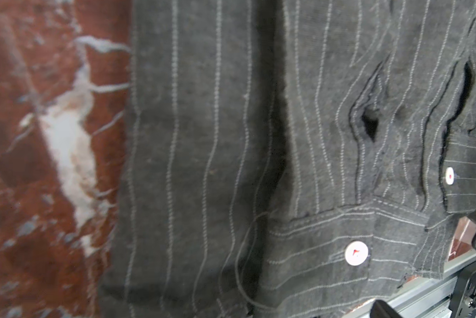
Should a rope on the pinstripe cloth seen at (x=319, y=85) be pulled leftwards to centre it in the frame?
yes
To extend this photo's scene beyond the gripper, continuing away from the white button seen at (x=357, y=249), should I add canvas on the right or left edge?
left
